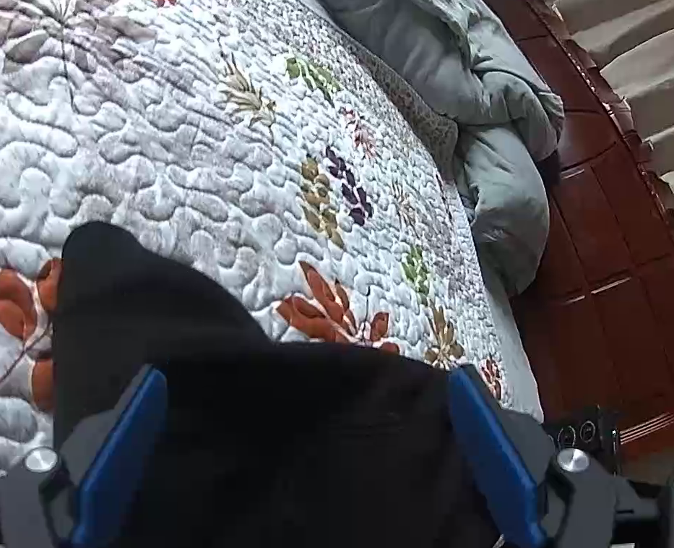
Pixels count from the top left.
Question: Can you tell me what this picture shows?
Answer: A gripper with two blue-padded fingers is over a piece of black fabric on a bed with a floral quilt, with a rumpled grey-green cover and reddish-brown panelling beyond.

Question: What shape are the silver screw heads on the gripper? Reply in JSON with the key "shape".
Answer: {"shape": "round"}

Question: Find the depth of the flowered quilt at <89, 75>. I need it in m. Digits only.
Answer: 0.208

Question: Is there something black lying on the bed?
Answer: Yes, a piece of black fabric is lying on it.

